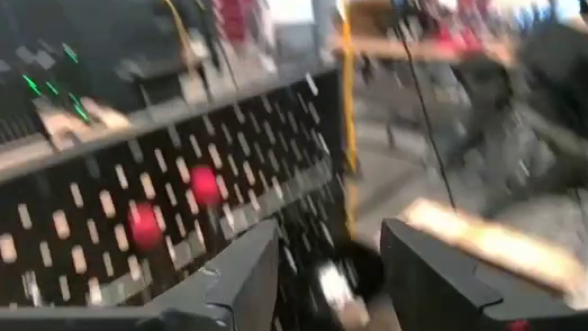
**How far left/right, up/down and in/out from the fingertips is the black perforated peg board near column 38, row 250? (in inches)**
left: 5.9, then down: 1.9, then forward: 2.8

